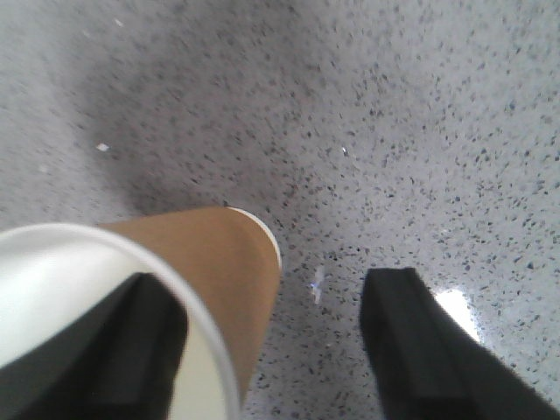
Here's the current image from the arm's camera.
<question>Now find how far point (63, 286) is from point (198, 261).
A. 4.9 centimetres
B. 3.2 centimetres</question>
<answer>A</answer>
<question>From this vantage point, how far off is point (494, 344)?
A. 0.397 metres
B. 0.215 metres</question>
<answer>B</answer>
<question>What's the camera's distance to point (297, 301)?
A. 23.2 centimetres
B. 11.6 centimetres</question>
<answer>A</answer>
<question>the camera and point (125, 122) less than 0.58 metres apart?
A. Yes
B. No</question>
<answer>A</answer>
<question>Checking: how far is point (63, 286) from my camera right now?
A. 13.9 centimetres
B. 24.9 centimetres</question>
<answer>A</answer>
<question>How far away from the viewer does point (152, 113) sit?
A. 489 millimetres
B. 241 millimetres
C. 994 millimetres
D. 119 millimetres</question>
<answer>B</answer>
